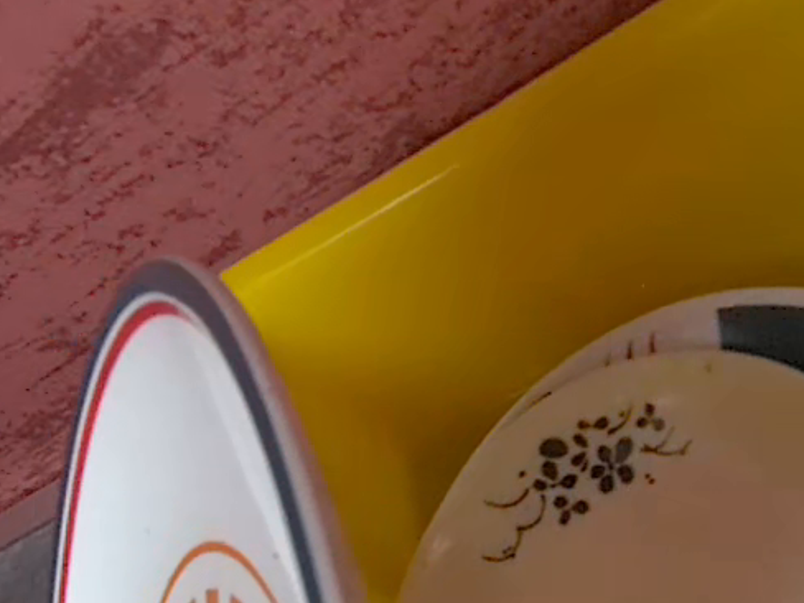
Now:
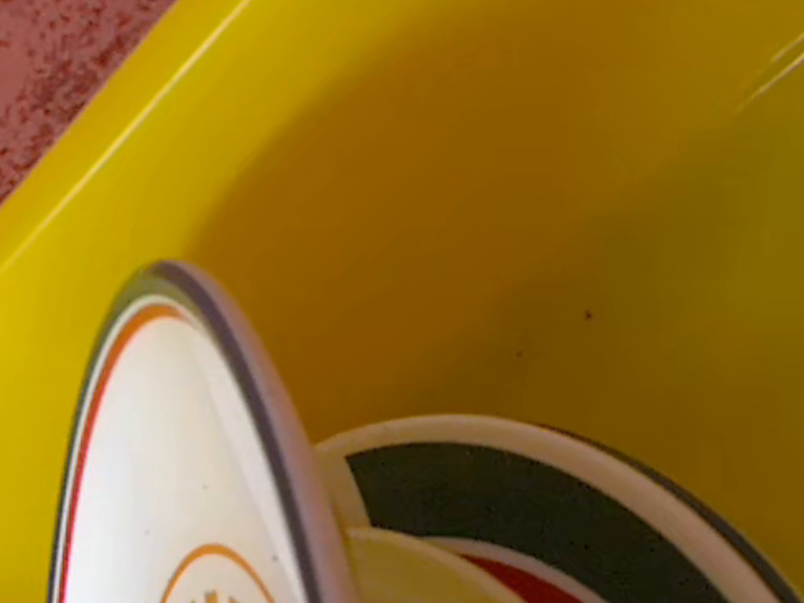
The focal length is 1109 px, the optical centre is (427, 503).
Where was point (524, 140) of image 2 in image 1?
out of view
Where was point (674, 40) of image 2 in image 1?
out of view
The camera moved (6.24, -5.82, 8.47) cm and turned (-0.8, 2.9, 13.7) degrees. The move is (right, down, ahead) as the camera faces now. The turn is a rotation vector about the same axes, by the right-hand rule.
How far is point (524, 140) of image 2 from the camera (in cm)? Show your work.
Match in image 1: out of view, so can't triangulate
Estimated depth ≈ 19.9 cm
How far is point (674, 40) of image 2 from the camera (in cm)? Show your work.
Match in image 1: out of view, so can't triangulate
Estimated depth ≈ 19.3 cm
